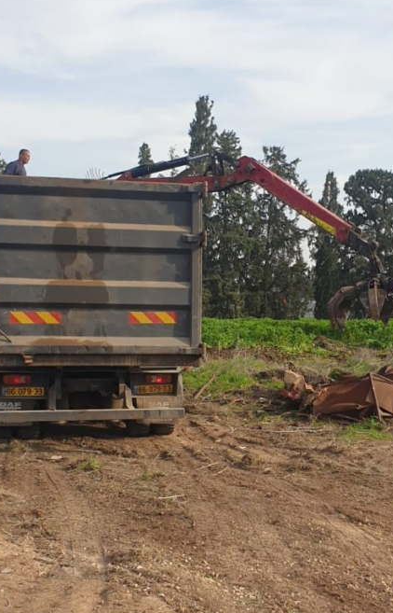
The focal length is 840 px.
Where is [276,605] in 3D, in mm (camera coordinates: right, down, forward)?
(469, 1753, 4949)

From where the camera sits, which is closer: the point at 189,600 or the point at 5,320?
the point at 189,600

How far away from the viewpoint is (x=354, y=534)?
6.52 metres

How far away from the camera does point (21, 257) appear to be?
9545 millimetres

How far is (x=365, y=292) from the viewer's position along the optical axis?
42.1 feet

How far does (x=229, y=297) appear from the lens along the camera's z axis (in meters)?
44.1

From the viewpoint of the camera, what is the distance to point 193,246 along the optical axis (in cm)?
987

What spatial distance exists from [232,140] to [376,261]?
3593cm

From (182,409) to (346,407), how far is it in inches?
123

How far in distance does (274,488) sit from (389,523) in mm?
1565

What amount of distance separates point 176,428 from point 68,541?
18.1 feet

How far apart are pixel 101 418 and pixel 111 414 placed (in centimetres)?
13

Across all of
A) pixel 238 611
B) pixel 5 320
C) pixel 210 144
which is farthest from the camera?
pixel 210 144

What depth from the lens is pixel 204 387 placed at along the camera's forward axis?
617 inches

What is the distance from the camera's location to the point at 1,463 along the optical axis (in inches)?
368

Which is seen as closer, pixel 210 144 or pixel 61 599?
pixel 61 599

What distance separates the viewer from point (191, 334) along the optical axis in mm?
9912

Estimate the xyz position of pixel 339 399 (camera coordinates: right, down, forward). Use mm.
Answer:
(2119, 1380, 12436)

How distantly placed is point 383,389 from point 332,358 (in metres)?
7.97

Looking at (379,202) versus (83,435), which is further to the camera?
(379,202)

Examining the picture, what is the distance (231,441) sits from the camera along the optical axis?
1098cm

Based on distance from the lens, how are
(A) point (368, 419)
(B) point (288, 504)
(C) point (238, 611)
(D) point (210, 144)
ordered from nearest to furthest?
1. (C) point (238, 611)
2. (B) point (288, 504)
3. (A) point (368, 419)
4. (D) point (210, 144)

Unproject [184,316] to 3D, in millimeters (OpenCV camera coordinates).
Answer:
(-136, 121, 9961)
